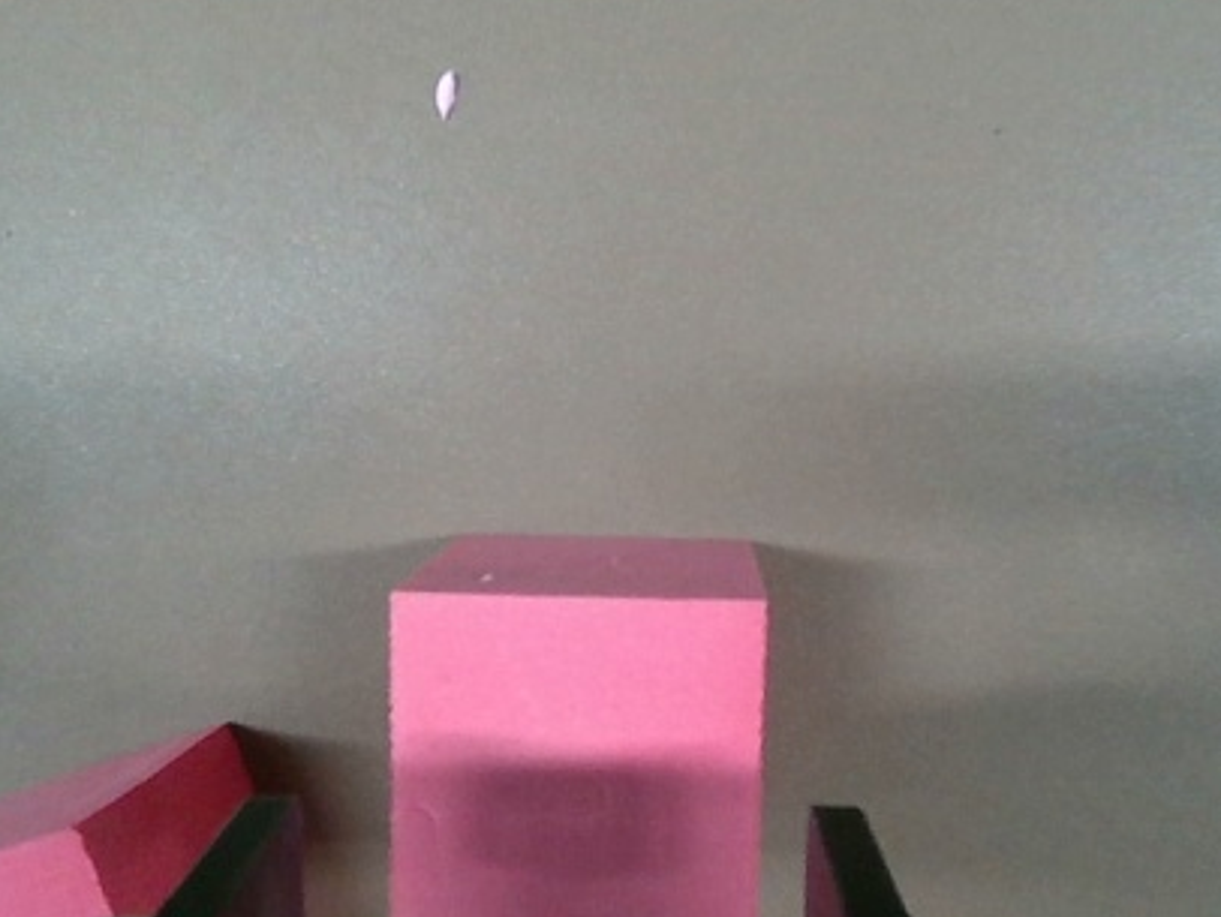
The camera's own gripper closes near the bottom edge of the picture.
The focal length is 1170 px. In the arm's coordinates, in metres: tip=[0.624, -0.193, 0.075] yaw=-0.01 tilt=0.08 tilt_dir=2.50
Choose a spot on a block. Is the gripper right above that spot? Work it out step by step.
Block: pixel (572, 674)
Where the gripper would land: (570, 832)
Offset right in the picture ≈ 0.001 m
Offset up in the picture ≈ 0.026 m
Picture right, in the arm's axes = (cos(yaw), sin(yaw)) = (cos(-0.01), sin(-0.01)) = (1.000, -0.010)
Picture up, in the arm's axes = (-sin(yaw), cos(yaw)) = (0.010, 1.000)
Move = offset right × picture right + offset up × picture up = 0.001 × (1.000, -0.010) + 0.026 × (0.010, 1.000) = (0.001, 0.026) m
New position = tip + move = (0.624, -0.193) + (0.001, 0.026) = (0.625, -0.167) m
Distance to move = √(0.001² + 0.026²) = 0.026 m
Lined up (within 0.02 m)? 0.026 ≥ 0.02, so no
